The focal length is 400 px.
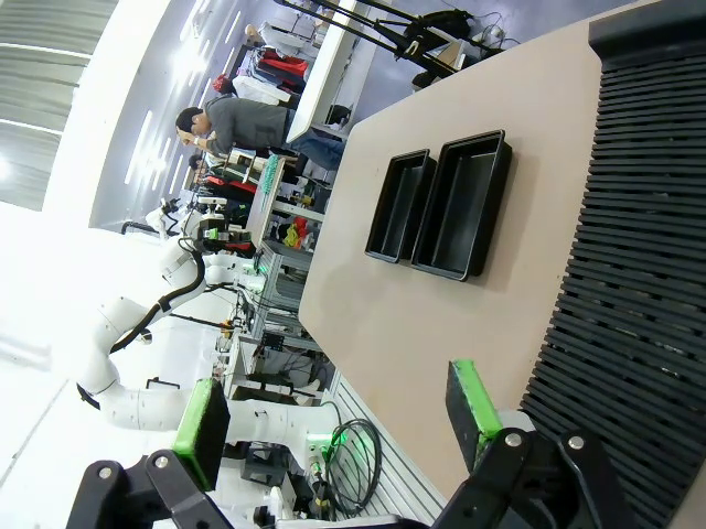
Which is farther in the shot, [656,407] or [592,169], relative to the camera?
[592,169]

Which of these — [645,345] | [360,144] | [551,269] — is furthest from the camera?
[360,144]

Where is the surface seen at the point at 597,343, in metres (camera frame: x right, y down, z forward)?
(0.193, 0.057, 0.276)

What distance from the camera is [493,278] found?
44.0cm

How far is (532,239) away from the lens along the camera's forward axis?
395 millimetres

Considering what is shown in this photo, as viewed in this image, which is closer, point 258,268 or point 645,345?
point 645,345

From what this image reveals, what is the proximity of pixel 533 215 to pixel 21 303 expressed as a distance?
16.461 ft

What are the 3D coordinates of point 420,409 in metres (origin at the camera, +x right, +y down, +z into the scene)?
(0.086, 0.180, 0.501)

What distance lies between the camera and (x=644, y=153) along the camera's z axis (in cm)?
25.7

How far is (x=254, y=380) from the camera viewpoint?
274.3cm

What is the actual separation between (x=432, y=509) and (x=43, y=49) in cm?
492.4

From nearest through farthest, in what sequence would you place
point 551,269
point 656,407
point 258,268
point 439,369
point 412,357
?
point 656,407 < point 551,269 < point 439,369 < point 412,357 < point 258,268

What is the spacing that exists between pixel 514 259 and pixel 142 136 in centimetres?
515.3

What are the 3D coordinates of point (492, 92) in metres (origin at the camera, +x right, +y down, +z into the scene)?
(0.199, -0.263, 0.517)

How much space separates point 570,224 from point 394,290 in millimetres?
345

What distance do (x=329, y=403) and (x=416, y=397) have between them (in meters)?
0.631

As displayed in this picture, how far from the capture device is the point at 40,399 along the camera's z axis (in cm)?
310.0

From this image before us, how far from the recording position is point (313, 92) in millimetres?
1988

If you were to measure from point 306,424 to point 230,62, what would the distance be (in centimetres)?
715.1

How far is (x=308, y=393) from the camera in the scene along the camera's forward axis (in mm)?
2946

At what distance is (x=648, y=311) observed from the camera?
23.5 centimetres

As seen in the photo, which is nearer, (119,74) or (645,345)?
(645,345)

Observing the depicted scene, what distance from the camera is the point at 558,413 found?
288 millimetres
